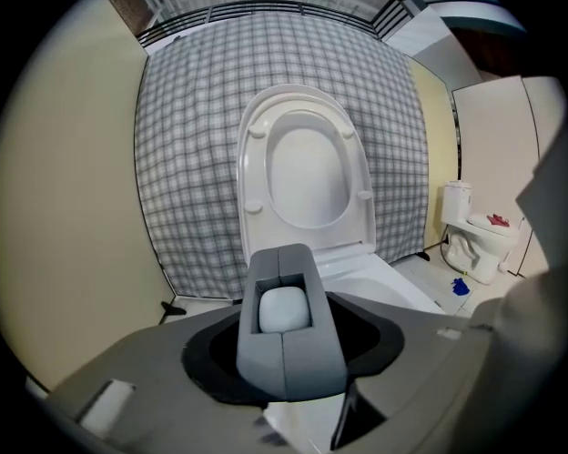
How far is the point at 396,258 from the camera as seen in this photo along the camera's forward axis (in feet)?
2.739

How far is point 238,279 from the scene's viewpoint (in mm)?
688

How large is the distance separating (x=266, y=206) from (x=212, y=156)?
42.8 cm

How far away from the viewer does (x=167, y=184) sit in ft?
1.820

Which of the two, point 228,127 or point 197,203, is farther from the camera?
point 197,203

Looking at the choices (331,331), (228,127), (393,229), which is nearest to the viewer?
(331,331)

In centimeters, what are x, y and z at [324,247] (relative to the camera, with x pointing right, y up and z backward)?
(10.8, -5.6, -35.4)

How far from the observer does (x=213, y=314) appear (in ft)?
0.247

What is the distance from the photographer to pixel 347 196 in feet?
1.147

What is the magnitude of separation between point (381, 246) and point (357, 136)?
727 mm

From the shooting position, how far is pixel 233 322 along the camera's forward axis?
0.228 ft

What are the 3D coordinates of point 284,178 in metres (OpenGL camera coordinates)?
(0.001, 0.133, -0.366)

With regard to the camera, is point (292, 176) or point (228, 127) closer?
point (292, 176)

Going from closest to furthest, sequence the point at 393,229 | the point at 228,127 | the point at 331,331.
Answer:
the point at 331,331 → the point at 228,127 → the point at 393,229

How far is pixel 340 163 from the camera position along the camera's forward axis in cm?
35.0

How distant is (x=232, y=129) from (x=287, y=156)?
0.344m

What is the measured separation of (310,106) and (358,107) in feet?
1.507

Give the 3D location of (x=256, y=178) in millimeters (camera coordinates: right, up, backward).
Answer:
(-64, 111, -304)

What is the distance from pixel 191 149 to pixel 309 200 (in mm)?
584

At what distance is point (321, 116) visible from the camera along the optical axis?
29.9 cm

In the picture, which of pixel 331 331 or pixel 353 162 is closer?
pixel 331 331

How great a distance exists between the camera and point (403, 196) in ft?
2.275

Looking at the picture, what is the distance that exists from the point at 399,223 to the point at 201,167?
1.172m
